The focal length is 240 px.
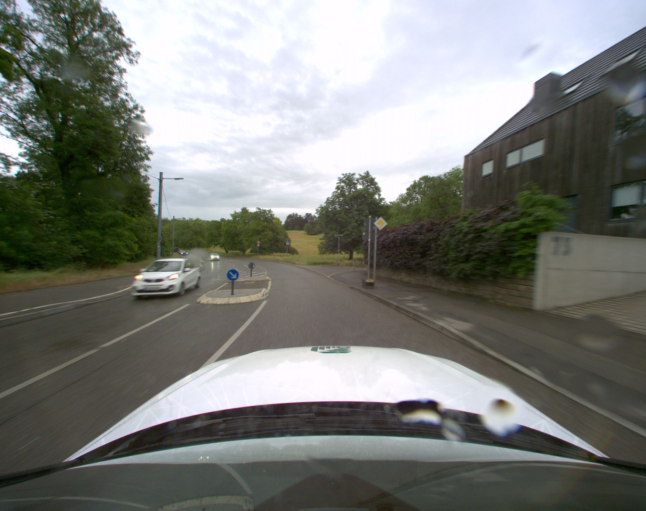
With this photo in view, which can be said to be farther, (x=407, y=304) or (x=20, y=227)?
(x=20, y=227)

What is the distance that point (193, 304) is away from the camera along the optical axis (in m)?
7.78

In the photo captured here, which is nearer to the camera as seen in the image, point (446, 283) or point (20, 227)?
point (446, 283)

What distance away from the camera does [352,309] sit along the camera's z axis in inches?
263

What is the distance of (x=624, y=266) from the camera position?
6.14m

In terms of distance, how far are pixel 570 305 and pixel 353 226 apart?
86.5 feet

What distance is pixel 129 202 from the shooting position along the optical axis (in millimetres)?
37051

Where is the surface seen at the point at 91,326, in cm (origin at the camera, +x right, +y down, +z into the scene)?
(-525, 158, 538)

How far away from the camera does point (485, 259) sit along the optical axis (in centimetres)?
700

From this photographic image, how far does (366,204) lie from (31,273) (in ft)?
97.0

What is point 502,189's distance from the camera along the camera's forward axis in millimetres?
13313

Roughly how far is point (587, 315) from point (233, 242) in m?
66.4

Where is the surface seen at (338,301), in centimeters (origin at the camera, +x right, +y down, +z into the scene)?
(37, 152, 783)

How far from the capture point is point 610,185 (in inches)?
356

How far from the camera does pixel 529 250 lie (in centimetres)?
596

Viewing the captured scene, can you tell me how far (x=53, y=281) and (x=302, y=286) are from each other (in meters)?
10.7

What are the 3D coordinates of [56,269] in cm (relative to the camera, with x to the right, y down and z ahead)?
(-1469, 81, 1308)

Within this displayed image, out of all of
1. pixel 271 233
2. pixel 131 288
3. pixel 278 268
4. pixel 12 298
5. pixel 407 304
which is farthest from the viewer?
pixel 271 233

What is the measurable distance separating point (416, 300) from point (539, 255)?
120 inches

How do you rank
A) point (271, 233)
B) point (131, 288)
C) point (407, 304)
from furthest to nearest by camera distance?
point (271, 233) > point (131, 288) > point (407, 304)

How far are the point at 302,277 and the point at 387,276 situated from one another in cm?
532

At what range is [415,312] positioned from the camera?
567cm
